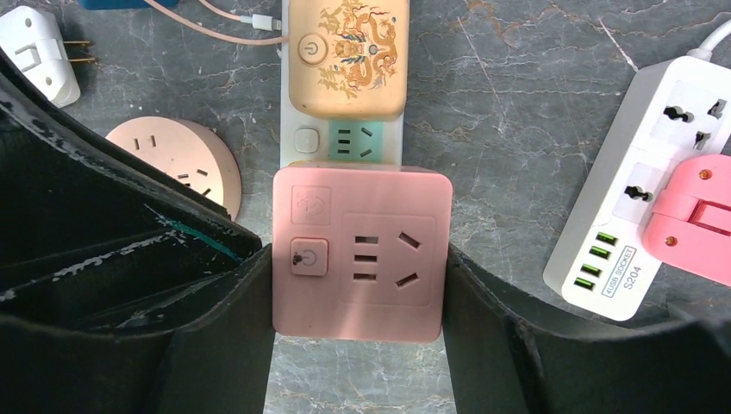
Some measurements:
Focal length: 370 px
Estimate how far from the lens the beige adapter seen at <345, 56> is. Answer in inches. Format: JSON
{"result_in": 6.8}
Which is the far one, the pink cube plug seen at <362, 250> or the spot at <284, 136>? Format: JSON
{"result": "spot at <284, 136>"}
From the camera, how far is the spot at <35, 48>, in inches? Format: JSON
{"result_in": 10.2}
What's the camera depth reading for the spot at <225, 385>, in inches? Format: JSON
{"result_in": 3.4}
